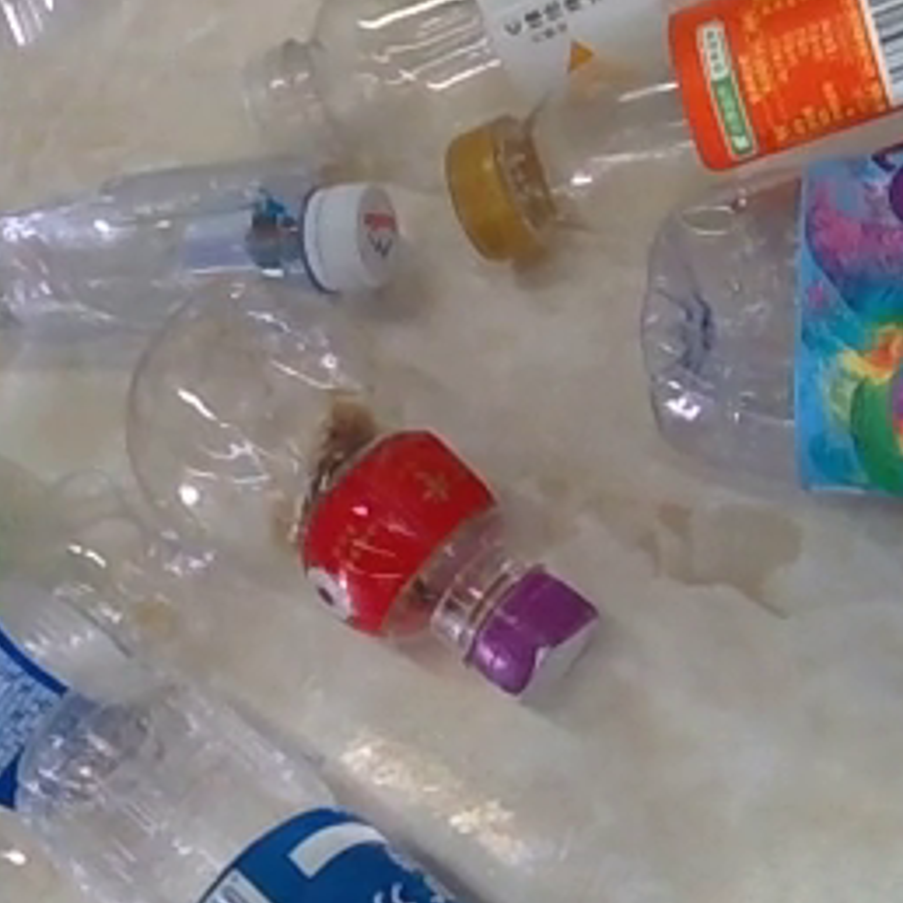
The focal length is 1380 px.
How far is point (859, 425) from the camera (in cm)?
31.5
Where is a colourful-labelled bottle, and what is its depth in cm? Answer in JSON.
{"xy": [271, 460], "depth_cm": 41.2}
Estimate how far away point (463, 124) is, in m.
0.442
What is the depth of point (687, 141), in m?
0.396
